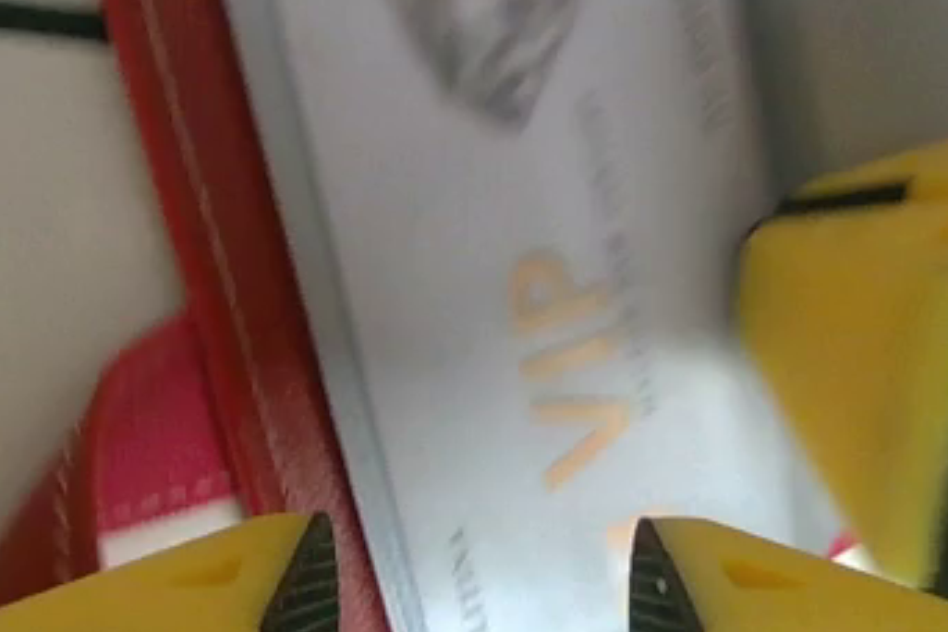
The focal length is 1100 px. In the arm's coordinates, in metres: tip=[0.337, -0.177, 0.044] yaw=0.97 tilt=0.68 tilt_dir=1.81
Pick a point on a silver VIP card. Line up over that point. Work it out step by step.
Silver VIP card: at (514, 131)
Where the gripper would land: (356, 487)
Offset right in the image ≈ 0.019 m
Offset up in the image ≈ 0.040 m
Image right, in the arm's axes = (cos(yaw), sin(yaw)) = (cos(0.97), sin(0.97)) = (0.565, 0.825)
Image up, in the arm's axes = (-sin(yaw), cos(yaw)) = (-0.825, 0.565)
Move = offset right * image right + offset up * image up = 0.019 * (0.565, 0.825) + 0.040 * (-0.825, 0.565) = (-0.022, 0.038) m
New position = tip + move = (0.337, -0.177) + (-0.022, 0.038) = (0.315, -0.139) m
Length of the move = sqrt((-0.022)^2 + 0.038^2) = 0.044 m
Lined up before the move (within 0.02 m)? 0.044 >= 0.02, so no
